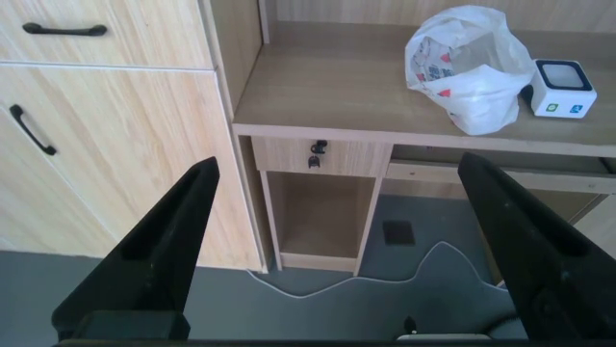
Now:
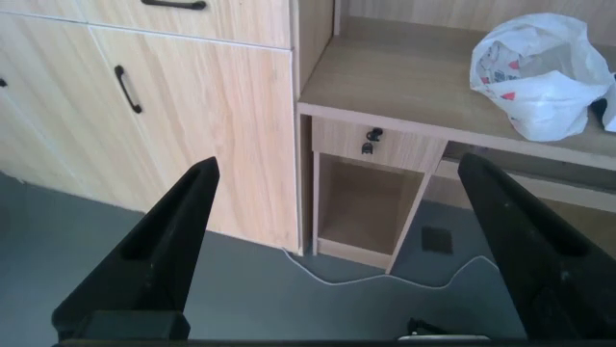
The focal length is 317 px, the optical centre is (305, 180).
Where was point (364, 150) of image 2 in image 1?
[311, 164]
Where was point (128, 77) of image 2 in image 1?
[30, 117]
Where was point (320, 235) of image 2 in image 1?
[281, 250]
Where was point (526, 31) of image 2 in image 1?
[453, 24]
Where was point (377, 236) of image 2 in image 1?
[340, 242]
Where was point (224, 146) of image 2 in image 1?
[161, 178]
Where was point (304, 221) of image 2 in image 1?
[263, 239]
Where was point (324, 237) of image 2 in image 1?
[287, 251]
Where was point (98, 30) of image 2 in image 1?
out of view
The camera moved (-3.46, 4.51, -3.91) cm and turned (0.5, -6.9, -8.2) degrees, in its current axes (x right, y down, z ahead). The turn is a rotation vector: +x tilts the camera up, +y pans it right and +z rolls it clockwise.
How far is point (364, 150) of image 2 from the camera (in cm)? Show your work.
In image 1: (311, 164)
Lens distortion: small
With the camera's turn undone = (311, 164) rotated by (-0.5, 6.9, 8.2) degrees = (351, 170)
Parallax in y = 170 - 150 = 20 px
Pixels from centre = 170 - 180 = -10 px
Depth = (focal length × move down - pixels from centre × move ahead) / parallax = (317 × 4.51 - (-10) × (-3.91)) / 20 = (1429.67 - 39.1) / 20 = 1390.57 / 20 = 69.5 cm
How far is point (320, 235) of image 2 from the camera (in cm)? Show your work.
In image 1: (281, 250)
Lens distortion: small
With the camera's turn undone = (281, 250) rotated by (-0.5, 6.9, 8.2) degrees = (309, 251)
Parallax in y = 251 - 235 = 16 px
Pixels from centre = 251 - 180 = 71 px
Depth = (focal length × move down - pixels from centre × move ahead) / parallax = (317 × 4.51 - 71 × (-3.91)) / 16 = (1429.67 - (-277.61)) / 16 = 1707.28 / 16 = 106.7 cm
